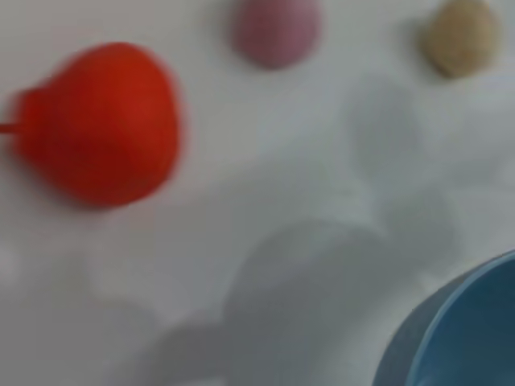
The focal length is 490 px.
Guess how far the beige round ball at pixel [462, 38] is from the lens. 37.5 cm
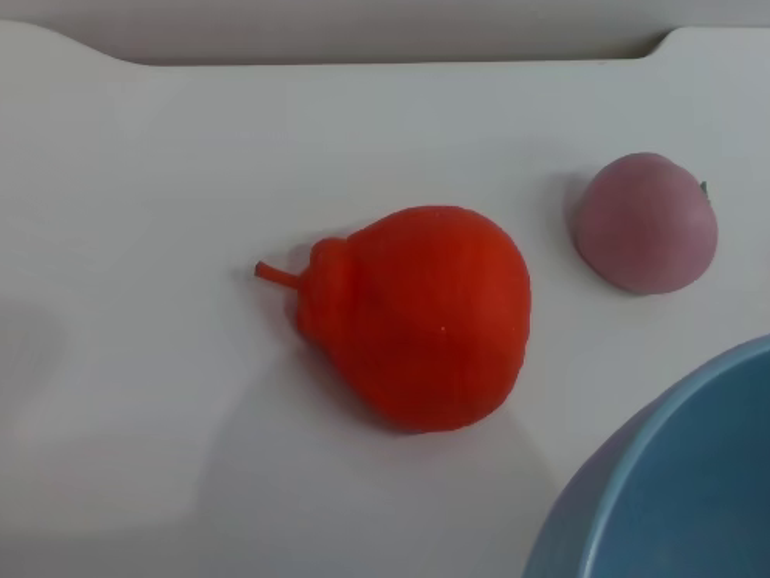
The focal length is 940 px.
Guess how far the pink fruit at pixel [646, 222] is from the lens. 41.3 cm
